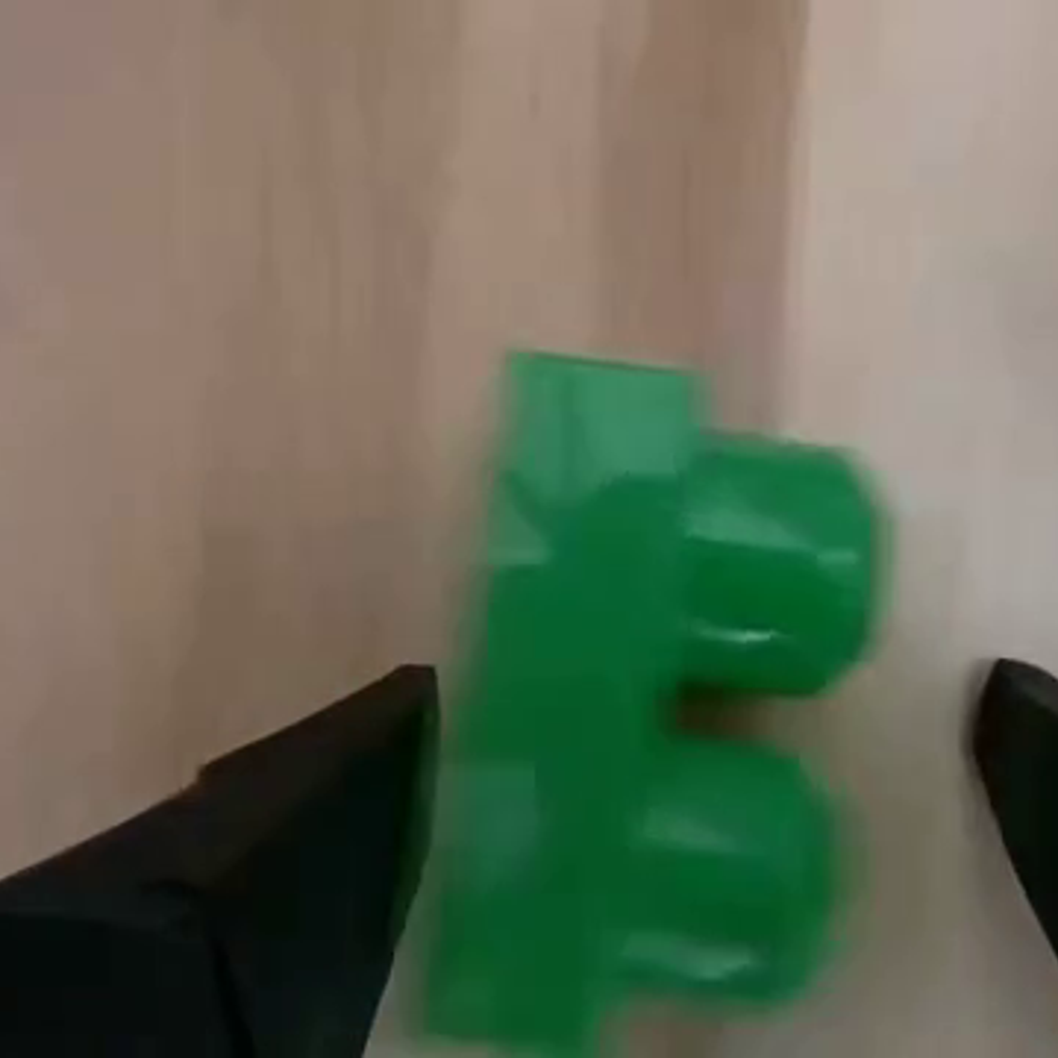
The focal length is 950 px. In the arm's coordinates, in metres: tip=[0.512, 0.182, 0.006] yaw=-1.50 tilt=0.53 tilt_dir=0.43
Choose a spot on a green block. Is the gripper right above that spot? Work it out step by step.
Green block: pixel (645, 780)
Where the gripper would land: (721, 694)
Error right in the image ≈ -0.003 m
Error up in the image ≈ -0.007 m
Image right, in the arm's axes = (cos(yaw), sin(yaw)) = (cos(-1.50), sin(-1.50)) = (0.071, -0.997)
Image up, in the arm's axes = (-sin(yaw), cos(yaw)) = (0.997, 0.071)
Move = error right × image right + error up × image up = -0.003 × (0.071, -0.997) + (-0.007) × (0.997, 0.071) = (-0.007, 0.002) m
Goal = tip + move = (0.512, 0.182) + (-0.007, 0.002) = (0.505, 0.184) m
Length of the move = √((-0.007)² + 0.002²) = 0.007 m
Lined up (within 0.02 m)? 0.007 < 0.02, so yes
